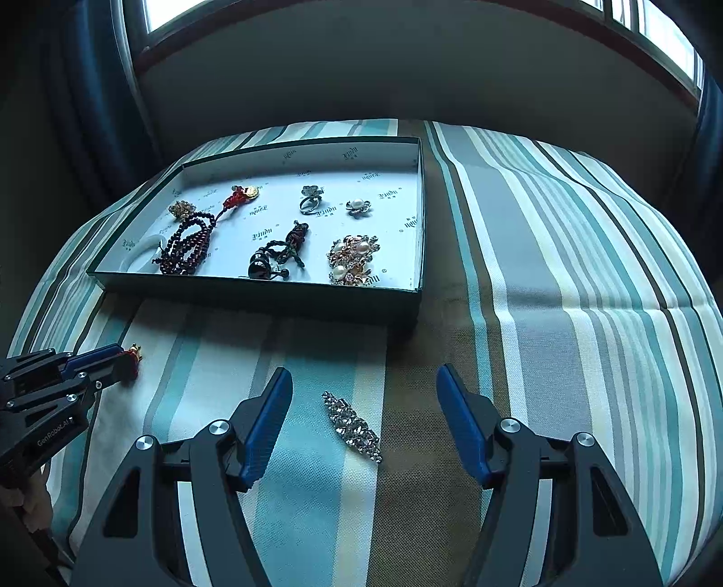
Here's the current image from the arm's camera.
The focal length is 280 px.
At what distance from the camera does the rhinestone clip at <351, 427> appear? about 12.0 cm
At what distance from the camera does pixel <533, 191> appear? about 24.6 cm
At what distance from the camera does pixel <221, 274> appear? about 19.7 cm
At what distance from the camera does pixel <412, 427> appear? about 12.4 cm
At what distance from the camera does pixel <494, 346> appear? about 14.5 cm
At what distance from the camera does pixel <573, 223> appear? about 21.1 cm
